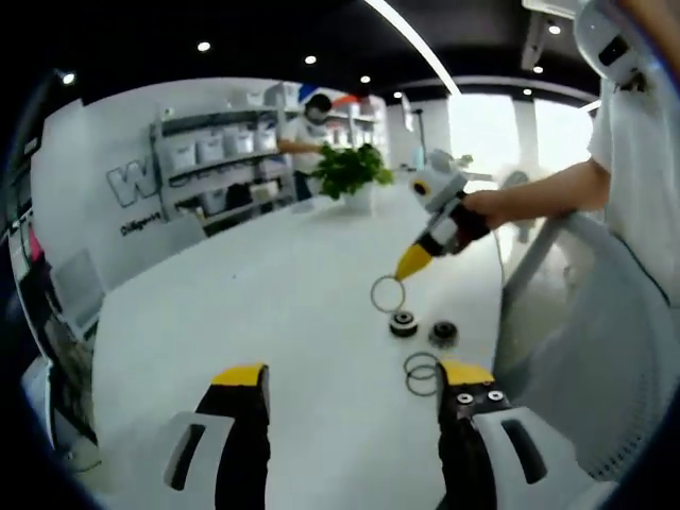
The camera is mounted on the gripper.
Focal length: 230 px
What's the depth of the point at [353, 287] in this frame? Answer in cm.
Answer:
roughly 43.7 cm
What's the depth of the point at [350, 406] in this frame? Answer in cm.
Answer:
roughly 21.2 cm
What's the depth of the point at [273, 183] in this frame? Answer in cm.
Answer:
roughly 261.4 cm
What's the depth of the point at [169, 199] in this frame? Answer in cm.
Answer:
roughly 185.7 cm
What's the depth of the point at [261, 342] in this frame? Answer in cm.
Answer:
roughly 32.0 cm
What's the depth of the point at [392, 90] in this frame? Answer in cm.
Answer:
roughly 390.3 cm
